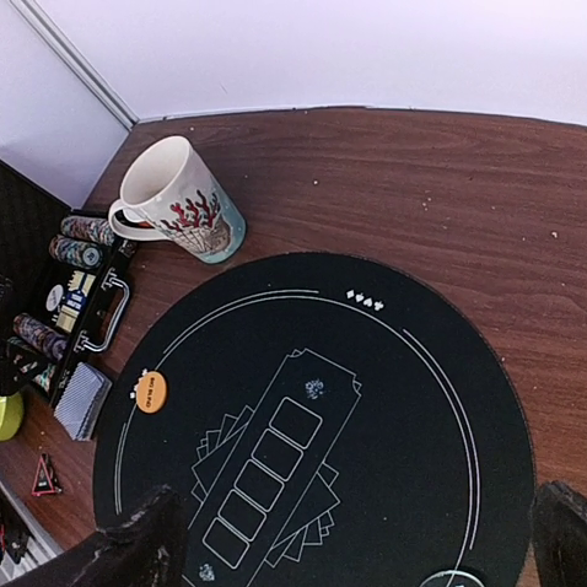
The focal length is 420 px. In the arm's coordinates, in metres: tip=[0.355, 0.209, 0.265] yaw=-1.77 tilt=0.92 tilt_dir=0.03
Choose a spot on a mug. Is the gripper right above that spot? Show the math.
Mug: pixel (170, 189)
Where the gripper would land: (447, 494)
Gap right in the image: about -0.216 m
Gap up in the image: about 0.263 m
Image right, in the arm's axes = (cos(yaw), sin(yaw)) = (cos(-1.77), sin(-1.77)) = (-0.198, -0.980)
Image up, in the arm's axes = (-sin(yaw), cos(yaw)) = (0.980, -0.198)
Move = gap right * image right + gap up * image up = -0.216 * (-0.198, -0.980) + 0.263 * (0.980, -0.198) = (0.301, 0.160) m
New position = tip + move = (0.355, 0.209) + (0.301, 0.160) = (0.656, 0.369) m
Distance to move = sqrt(0.301^2 + 0.160^2) = 0.341 m
Lined up (within 0.02 m)? 0.341 >= 0.02, so no
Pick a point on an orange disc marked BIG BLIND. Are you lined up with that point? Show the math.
Orange disc marked BIG BLIND: pixel (151, 398)
Where the gripper would land: (447, 494)
Gap right in the image: about -0.317 m
Gap up in the image: about 0.098 m
Image right, in the arm's axes = (cos(yaw), sin(yaw)) = (cos(-1.77), sin(-1.77)) = (-0.198, -0.980)
Image up, in the arm's axes = (-sin(yaw), cos(yaw)) = (0.980, -0.198)
Move = gap right * image right + gap up * image up = -0.317 * (-0.198, -0.980) + 0.098 * (0.980, -0.198) = (0.159, 0.291) m
New position = tip + move = (0.355, 0.209) + (0.159, 0.291) = (0.514, 0.500) m
Distance to move = sqrt(0.159^2 + 0.291^2) = 0.332 m
Lined up (within 0.02 m)? 0.332 >= 0.02, so no
